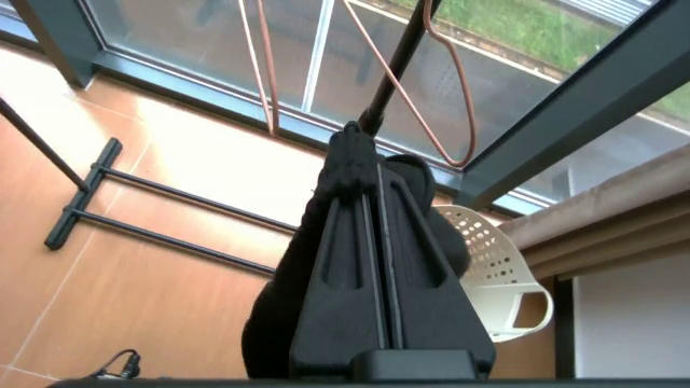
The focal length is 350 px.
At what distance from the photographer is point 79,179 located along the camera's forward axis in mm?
1079

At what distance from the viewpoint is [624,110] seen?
2.404ft

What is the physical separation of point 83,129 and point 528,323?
178.2cm

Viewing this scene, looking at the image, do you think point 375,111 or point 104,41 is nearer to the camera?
point 375,111

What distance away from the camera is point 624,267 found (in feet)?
3.799

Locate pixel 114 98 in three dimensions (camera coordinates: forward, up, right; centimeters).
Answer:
(131.2, 37.0, -86.8)

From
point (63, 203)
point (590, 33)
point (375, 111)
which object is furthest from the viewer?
point (63, 203)

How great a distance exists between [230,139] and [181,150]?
0.591 ft

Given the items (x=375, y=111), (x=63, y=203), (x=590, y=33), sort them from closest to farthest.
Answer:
(x=375, y=111) < (x=590, y=33) < (x=63, y=203)

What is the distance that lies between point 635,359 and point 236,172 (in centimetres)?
143.1

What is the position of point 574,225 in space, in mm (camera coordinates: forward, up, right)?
(1002, -88, 672)

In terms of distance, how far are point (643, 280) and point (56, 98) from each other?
2102mm

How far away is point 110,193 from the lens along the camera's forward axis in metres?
1.171

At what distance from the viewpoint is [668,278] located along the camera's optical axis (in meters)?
1.013

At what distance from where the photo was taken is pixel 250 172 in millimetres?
1316

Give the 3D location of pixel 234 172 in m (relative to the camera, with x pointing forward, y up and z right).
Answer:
(1.300, 0.084, -0.404)

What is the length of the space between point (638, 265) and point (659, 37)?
784 millimetres

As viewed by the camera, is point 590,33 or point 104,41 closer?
point 590,33

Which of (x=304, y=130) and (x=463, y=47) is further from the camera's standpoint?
(x=304, y=130)

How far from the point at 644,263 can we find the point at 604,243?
0.230 m

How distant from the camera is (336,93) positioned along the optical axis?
1.268 meters

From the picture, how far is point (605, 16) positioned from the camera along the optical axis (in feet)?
2.448

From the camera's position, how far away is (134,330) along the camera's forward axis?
103.3 cm
